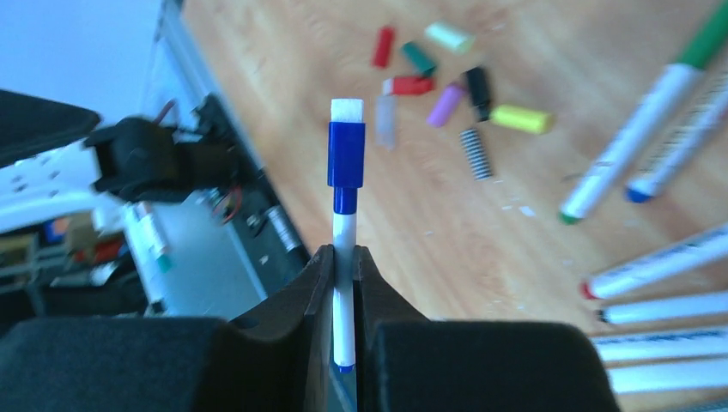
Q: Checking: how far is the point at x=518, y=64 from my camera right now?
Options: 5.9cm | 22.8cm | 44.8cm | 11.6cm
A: 22.8cm
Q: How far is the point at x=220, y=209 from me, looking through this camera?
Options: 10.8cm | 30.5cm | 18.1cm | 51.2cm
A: 51.2cm
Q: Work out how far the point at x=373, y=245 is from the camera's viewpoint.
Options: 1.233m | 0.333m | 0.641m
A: 0.333m
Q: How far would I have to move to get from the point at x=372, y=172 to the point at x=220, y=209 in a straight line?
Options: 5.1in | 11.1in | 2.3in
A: 11.1in
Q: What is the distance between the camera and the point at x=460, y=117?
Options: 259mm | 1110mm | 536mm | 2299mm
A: 259mm
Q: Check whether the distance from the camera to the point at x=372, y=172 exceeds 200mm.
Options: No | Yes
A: Yes
